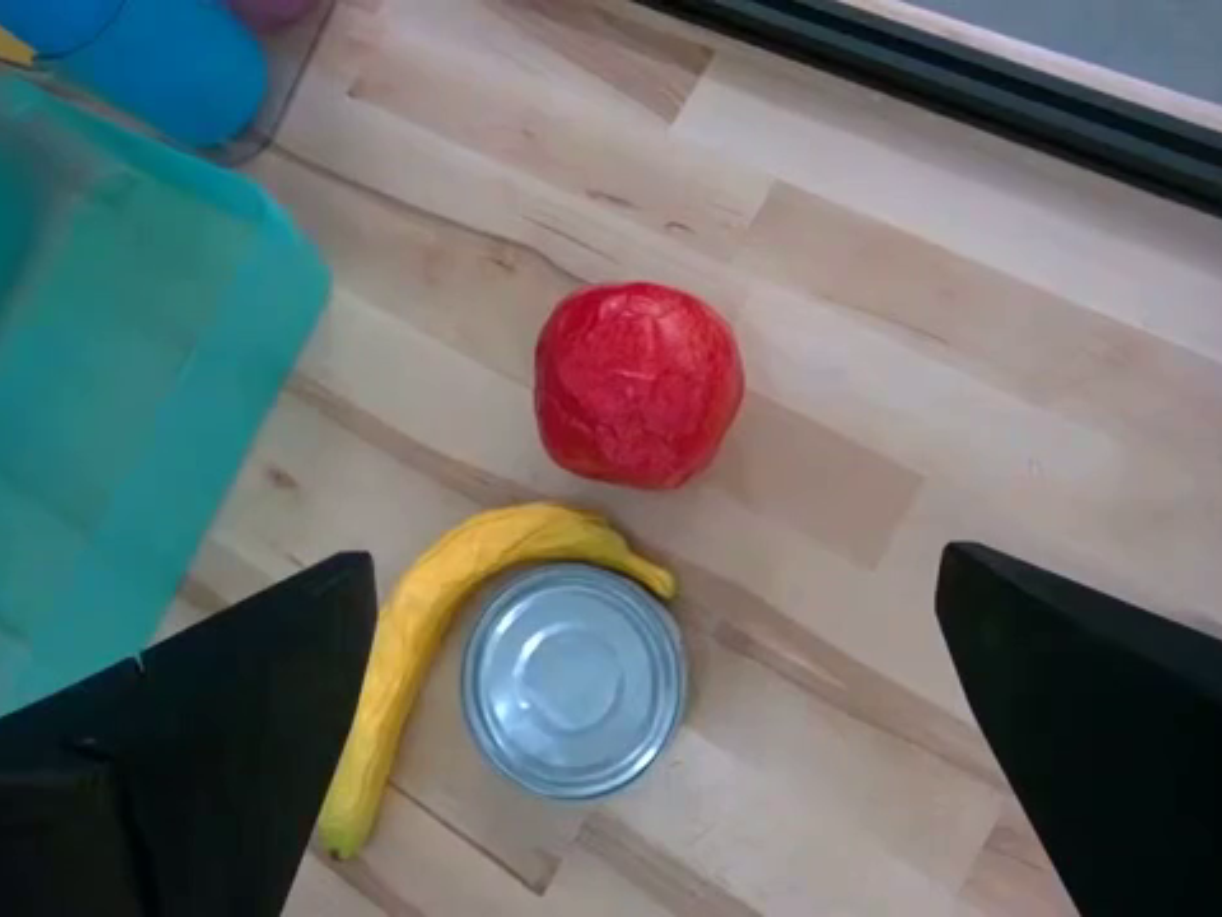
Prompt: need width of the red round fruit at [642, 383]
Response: 7.4 cm

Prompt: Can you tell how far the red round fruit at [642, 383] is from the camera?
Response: 27.7 cm

